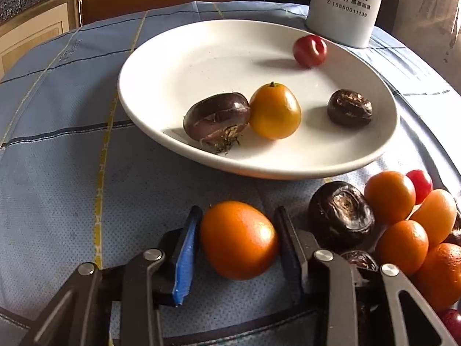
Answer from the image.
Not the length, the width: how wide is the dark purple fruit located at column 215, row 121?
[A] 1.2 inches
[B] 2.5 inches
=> A
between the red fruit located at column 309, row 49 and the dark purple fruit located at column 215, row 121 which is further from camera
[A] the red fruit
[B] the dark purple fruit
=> A
